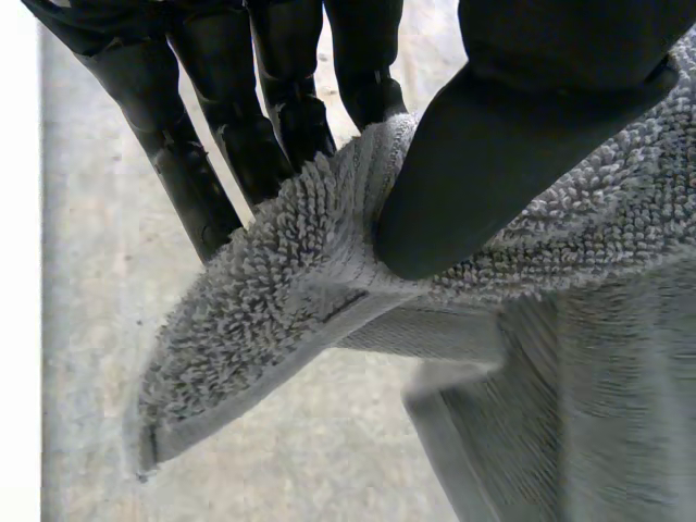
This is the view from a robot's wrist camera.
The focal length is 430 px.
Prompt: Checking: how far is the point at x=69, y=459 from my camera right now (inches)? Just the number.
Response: 21.3

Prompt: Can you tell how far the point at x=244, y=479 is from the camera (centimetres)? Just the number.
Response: 55.6

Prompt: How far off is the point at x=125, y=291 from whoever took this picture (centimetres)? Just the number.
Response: 58.8

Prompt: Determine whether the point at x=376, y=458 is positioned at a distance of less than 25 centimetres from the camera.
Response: no

